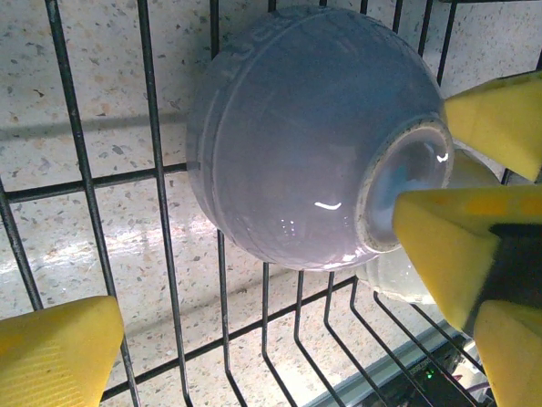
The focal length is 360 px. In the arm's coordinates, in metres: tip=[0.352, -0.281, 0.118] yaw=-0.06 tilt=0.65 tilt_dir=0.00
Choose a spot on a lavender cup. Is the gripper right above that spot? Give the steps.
Lavender cup: pixel (291, 143)
Where the gripper would land: (164, 185)
Gap right in the picture ≈ 0.020 m
Gap up in the picture ≈ 0.037 m
Picture right, in the arm's axes = (cos(yaw), sin(yaw)) = (cos(-0.06), sin(-0.06)) = (0.998, -0.060)
Picture up, in the arm's axes = (-sin(yaw), cos(yaw)) = (0.060, 0.998)
Move = gap right × picture right + gap up × picture up = 0.020 × (0.998, -0.060) + 0.037 × (0.060, 0.998) = (0.022, 0.036) m
Target = tip + move = (0.352, -0.281) + (0.022, 0.036) = (0.374, -0.245) m
Distance to move = √(0.022² + 0.036²) = 0.042 m
Lined up (within 0.02 m)? 0.042 ≥ 0.02, so no
